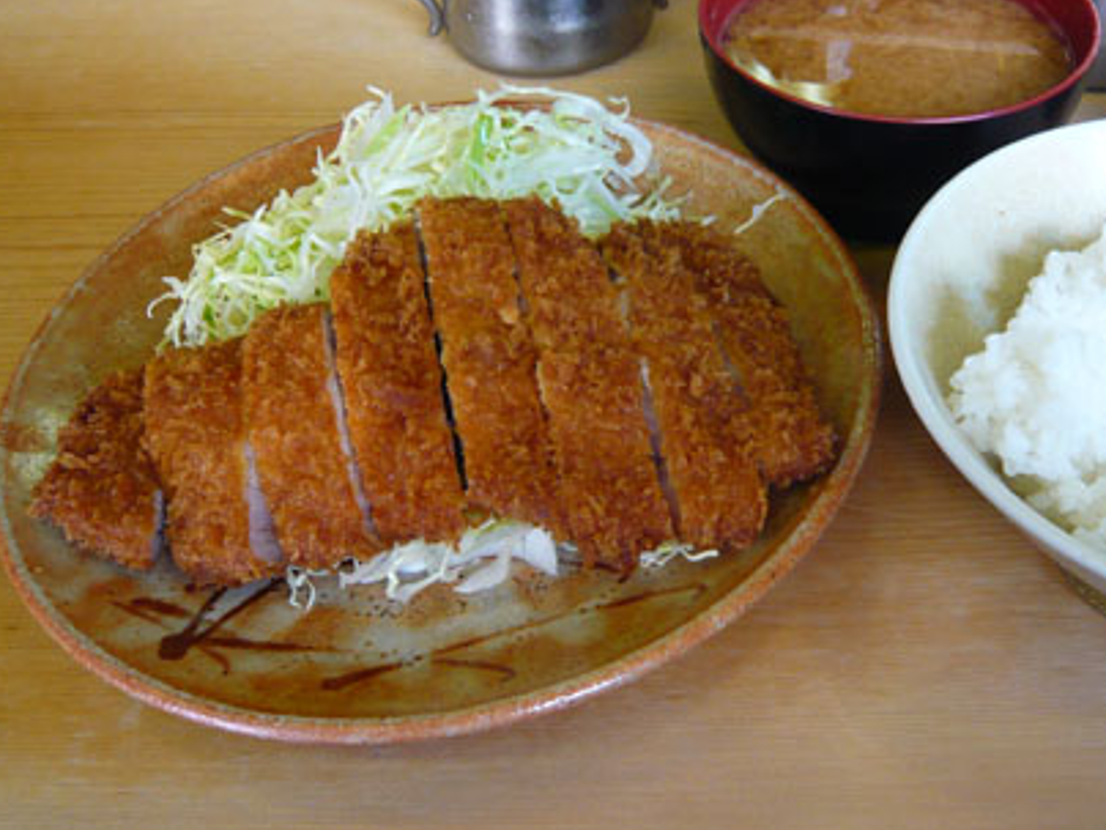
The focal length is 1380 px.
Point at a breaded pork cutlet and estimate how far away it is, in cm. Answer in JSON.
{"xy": [589, 390], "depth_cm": 32.9}
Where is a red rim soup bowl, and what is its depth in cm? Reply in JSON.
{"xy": [882, 146], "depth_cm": 36.3}
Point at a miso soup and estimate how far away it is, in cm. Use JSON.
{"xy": [896, 45], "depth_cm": 40.6}
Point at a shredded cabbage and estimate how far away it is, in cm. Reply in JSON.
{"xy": [398, 182], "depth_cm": 38.6}
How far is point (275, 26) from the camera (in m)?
0.508
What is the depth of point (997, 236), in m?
0.339
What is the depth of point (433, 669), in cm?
30.8
